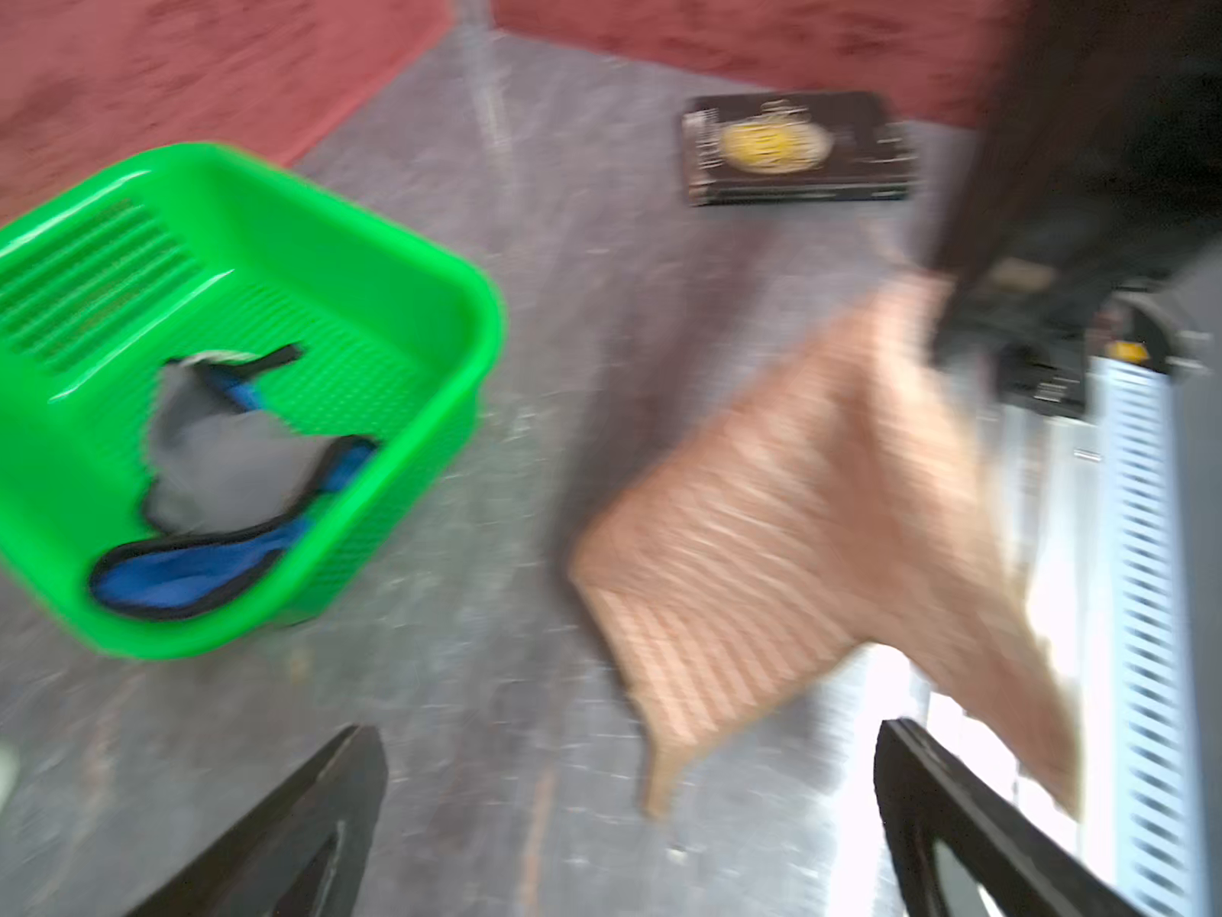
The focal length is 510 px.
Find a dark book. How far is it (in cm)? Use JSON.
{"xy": [768, 144], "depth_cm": 51.7}
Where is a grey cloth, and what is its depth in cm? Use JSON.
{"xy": [234, 466], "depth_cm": 28.8}
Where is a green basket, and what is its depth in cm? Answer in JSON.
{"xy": [193, 253], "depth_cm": 45.4}
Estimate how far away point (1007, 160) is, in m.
0.120
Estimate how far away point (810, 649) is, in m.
0.231
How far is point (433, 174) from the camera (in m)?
0.538
